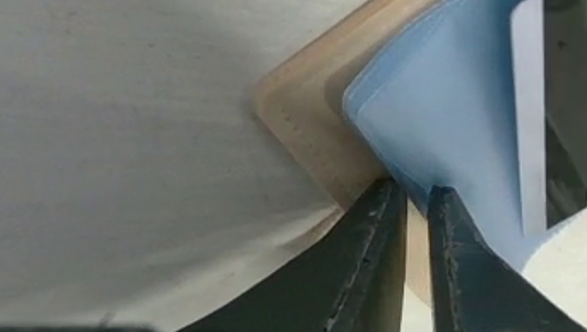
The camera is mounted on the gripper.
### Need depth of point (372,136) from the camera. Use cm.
13.3 centimeters

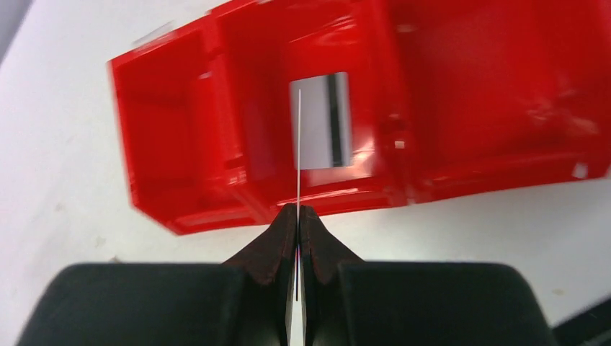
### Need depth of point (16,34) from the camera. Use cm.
48.6 centimeters

